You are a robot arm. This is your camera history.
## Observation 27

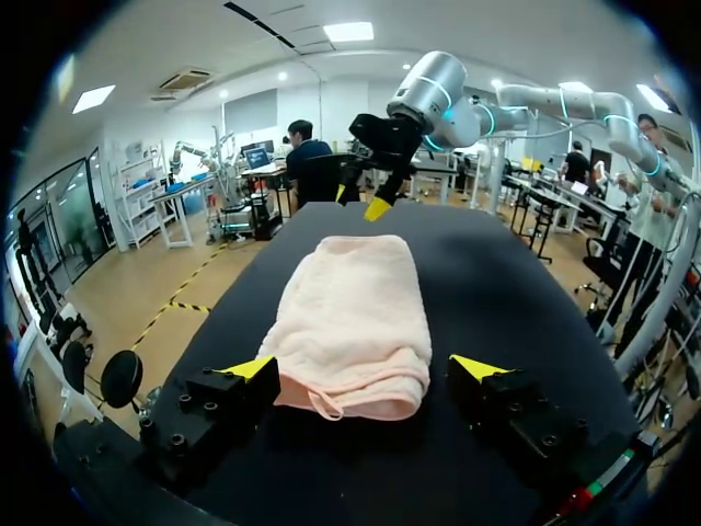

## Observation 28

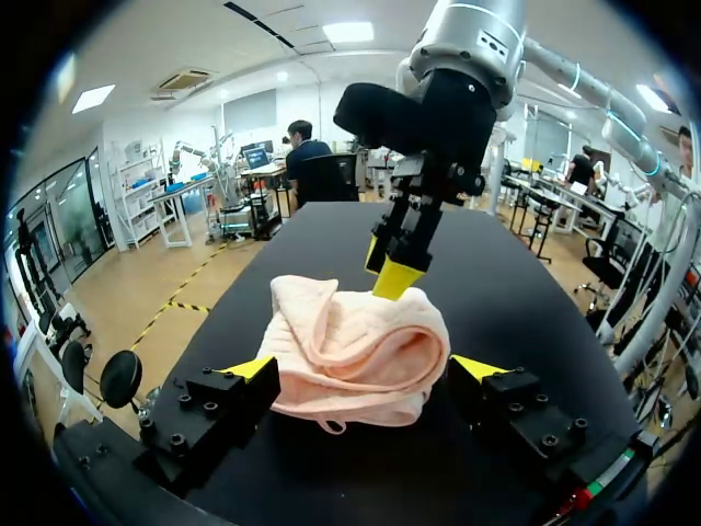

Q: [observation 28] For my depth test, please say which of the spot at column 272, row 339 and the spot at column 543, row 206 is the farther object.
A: The spot at column 543, row 206
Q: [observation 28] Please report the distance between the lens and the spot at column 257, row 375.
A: ~0.086 meters
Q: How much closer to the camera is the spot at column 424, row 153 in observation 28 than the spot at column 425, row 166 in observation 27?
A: 1.591 meters
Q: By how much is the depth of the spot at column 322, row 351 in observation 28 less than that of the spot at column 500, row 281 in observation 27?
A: 0.188 meters
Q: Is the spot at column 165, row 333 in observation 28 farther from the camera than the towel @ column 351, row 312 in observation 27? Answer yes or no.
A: Yes
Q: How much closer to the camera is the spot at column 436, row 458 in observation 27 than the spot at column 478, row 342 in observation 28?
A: 0.119 meters
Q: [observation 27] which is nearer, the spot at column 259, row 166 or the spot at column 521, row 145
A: The spot at column 259, row 166
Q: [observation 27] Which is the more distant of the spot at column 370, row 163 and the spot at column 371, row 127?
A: The spot at column 370, row 163
